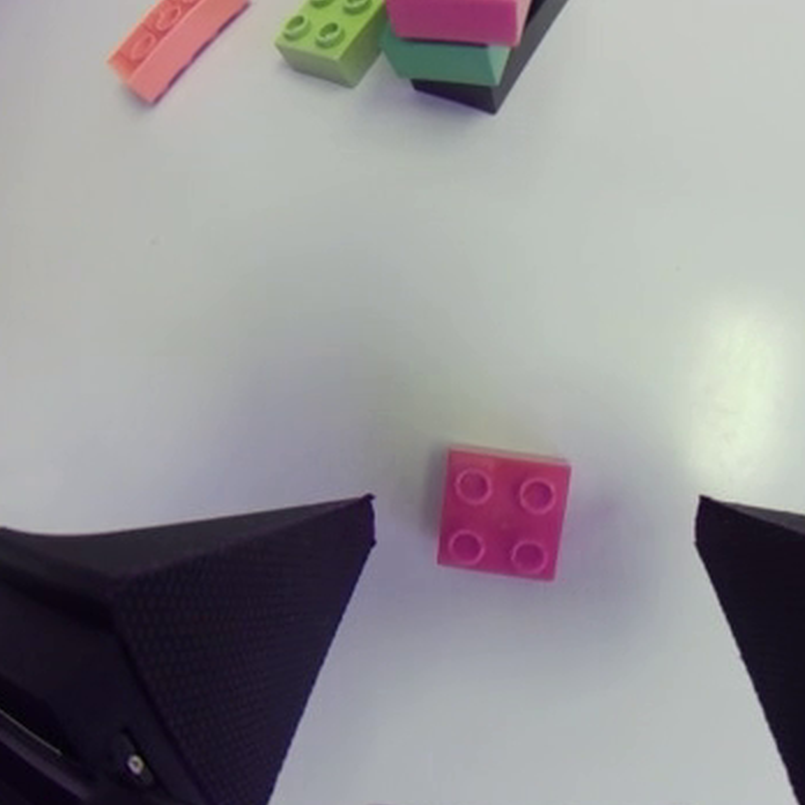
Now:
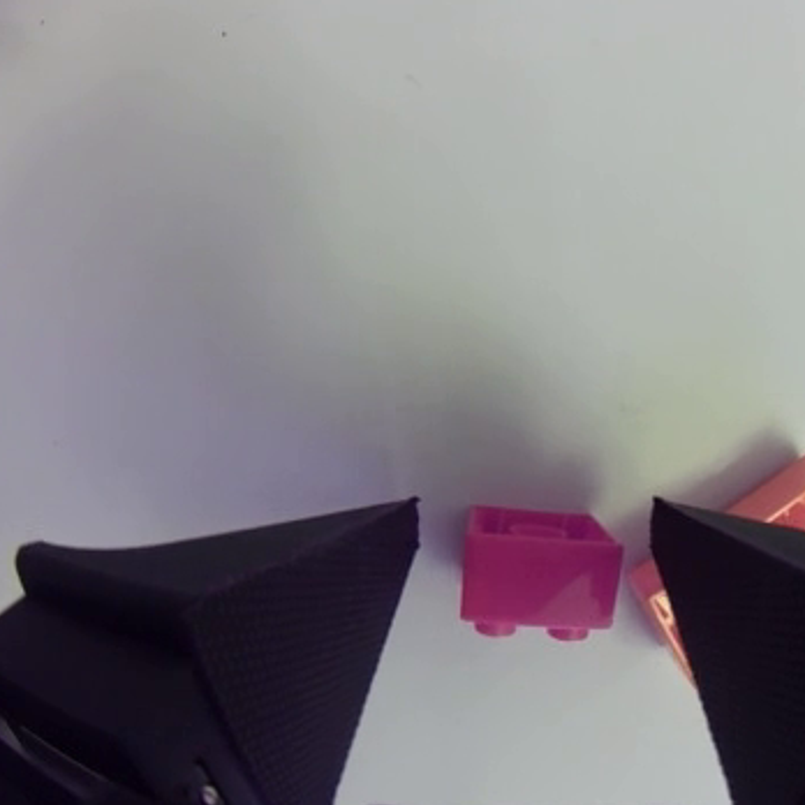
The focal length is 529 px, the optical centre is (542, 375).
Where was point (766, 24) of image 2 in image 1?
out of view
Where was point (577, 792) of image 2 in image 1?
[119, 230]
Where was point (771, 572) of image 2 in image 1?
on the gripper
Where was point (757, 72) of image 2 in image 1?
out of view
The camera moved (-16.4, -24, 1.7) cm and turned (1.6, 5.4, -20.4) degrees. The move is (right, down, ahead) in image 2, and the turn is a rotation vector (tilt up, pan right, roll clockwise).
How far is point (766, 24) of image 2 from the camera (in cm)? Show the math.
Same point in image 1: out of view, so can't triangulate
Depth ≈ 14.9 cm
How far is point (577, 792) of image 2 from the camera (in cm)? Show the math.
Same point in image 1: (119, 230)
Lens distortion: too large to triangulate
Depth ≈ 12.5 cm
